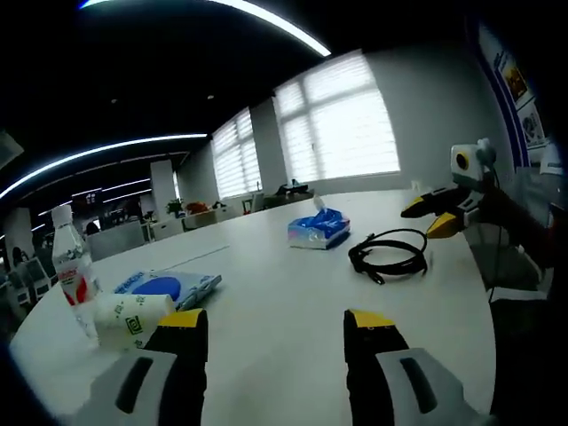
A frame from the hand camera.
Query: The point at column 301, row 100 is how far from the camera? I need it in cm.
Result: 258 cm
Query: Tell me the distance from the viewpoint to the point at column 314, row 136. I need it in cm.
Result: 261 cm
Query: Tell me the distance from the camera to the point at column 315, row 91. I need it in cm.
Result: 235 cm
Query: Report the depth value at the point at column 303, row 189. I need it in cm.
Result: 254 cm
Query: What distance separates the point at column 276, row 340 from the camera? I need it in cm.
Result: 16 cm
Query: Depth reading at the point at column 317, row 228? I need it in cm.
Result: 40 cm
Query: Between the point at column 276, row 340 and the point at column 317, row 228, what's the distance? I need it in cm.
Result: 27 cm
